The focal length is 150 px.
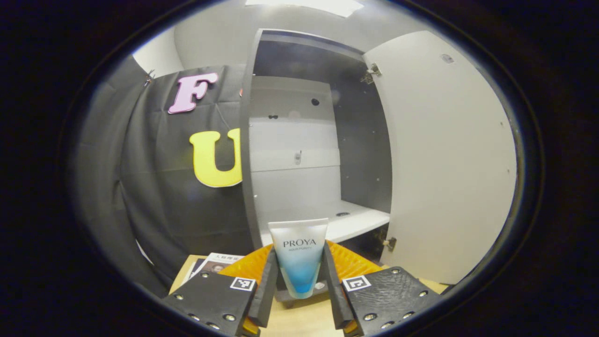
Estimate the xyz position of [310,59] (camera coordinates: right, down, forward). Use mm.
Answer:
(45, -460, 395)

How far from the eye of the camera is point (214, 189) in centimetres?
65.3

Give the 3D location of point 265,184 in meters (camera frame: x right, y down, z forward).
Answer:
(-0.123, 0.056, 0.547)

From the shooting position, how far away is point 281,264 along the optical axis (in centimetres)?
11.4

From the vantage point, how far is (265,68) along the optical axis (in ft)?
1.522

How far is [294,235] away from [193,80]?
3.775 feet

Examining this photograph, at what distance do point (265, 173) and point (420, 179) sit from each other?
50.3 cm

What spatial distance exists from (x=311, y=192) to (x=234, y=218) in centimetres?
42.4

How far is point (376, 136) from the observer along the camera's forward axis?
42.6cm

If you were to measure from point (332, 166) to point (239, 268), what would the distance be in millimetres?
601

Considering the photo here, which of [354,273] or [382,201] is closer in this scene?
[354,273]

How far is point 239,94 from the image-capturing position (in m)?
0.754

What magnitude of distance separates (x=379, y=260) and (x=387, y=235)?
0.127m

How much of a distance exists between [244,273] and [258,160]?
49.2 centimetres

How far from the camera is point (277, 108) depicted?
0.572 metres

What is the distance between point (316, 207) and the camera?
22.52 inches

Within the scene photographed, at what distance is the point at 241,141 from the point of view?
8.72 inches

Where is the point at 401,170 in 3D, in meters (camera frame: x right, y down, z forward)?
(0.282, -0.003, 0.339)

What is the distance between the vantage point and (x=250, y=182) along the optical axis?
0.225 meters

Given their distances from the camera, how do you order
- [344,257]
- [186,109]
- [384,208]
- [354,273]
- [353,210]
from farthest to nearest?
[186,109]
[353,210]
[384,208]
[344,257]
[354,273]

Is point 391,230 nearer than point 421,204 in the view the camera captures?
No

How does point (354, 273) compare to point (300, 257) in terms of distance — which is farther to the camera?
point (300, 257)

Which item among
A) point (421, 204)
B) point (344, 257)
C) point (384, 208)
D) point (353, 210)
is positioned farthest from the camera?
point (353, 210)
